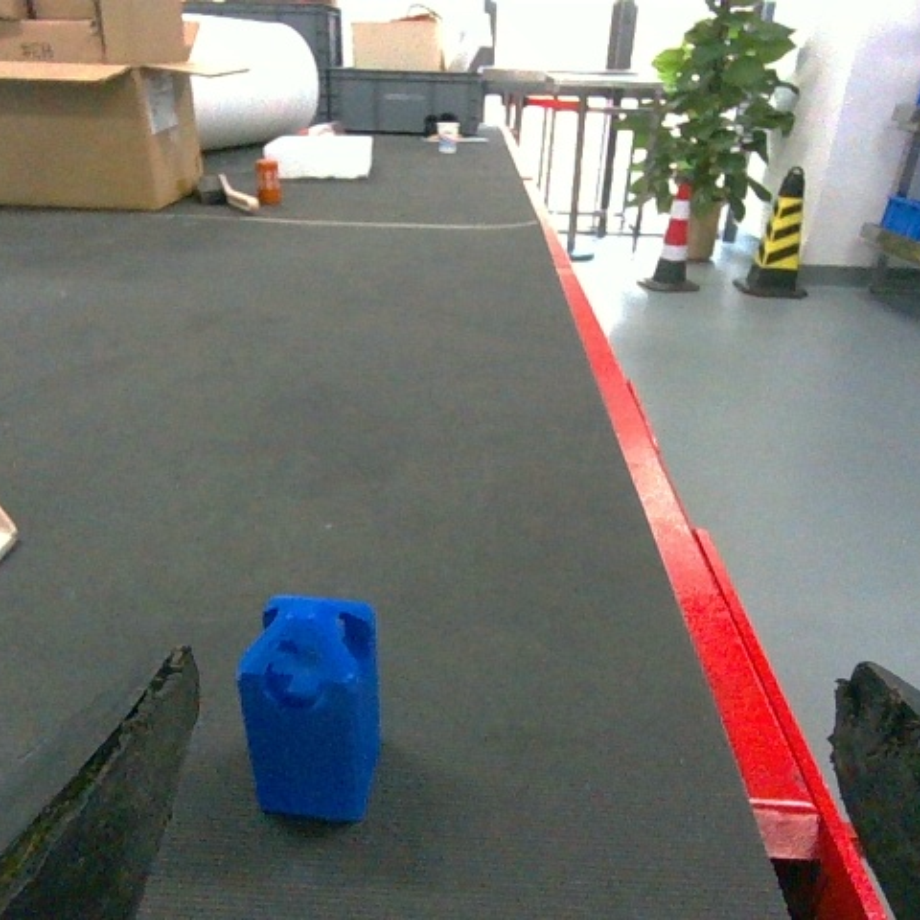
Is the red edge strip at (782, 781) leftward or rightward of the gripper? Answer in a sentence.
The side of the gripper that the red edge strip at (782, 781) is on is the right.
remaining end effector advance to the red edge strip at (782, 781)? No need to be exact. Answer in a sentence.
In the gripper's forward direction, the gap from the tips to the red edge strip at (782, 781) measures 15 centimetres.
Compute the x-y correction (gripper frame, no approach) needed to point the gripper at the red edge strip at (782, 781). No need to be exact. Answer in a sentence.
The alignment correction needed for the red edge strip at (782, 781) in the gripper frame is 14 centimetres right and 22 centimetres down.
